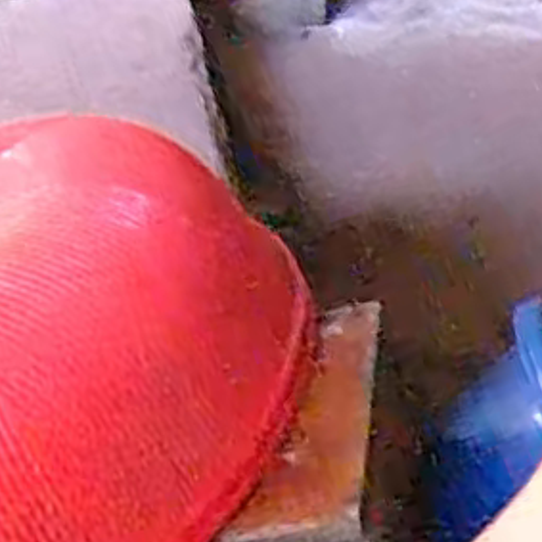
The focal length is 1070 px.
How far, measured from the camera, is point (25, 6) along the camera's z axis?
5.095ft

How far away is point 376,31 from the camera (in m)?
1.803

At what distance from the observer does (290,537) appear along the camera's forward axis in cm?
57.4

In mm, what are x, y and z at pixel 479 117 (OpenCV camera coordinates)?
(385, -282, 1938)

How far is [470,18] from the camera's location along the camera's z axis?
6.194 feet

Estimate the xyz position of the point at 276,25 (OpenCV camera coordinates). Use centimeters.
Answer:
(0.9, -40.2, 173.2)

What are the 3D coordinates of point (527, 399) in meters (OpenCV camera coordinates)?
(0.162, 0.081, 0.679)

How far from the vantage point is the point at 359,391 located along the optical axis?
2.162 feet

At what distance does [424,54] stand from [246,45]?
37.6cm

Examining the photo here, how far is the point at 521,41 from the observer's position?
1944 millimetres

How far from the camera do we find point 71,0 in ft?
5.208

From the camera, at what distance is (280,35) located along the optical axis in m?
1.729

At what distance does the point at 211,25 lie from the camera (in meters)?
1.594
